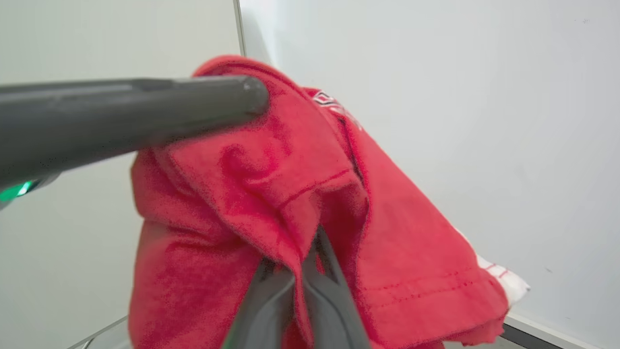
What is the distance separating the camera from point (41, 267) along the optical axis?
0.573 m

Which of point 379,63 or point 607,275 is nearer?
point 607,275

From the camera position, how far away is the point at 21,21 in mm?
522

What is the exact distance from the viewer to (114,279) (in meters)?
0.677

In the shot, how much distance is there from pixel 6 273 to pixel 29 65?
359 millimetres

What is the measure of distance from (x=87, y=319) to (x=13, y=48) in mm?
523

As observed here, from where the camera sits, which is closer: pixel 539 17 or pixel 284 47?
pixel 539 17

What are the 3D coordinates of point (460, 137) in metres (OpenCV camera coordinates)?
(0.254, -0.062, 0.568)

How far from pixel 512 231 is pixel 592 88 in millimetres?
235

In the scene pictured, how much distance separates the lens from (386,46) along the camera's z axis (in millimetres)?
622

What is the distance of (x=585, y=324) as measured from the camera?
0.479 meters

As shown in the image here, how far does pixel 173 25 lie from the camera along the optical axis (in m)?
0.690

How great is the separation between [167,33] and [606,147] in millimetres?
763

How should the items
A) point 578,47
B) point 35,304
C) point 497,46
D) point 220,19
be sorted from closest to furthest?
point 578,47
point 497,46
point 35,304
point 220,19

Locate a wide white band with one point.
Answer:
(509, 283)

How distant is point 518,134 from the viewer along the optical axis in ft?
1.646

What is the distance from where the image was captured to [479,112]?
1.764 ft

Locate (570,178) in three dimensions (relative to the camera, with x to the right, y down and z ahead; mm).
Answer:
(369, 6, 464)
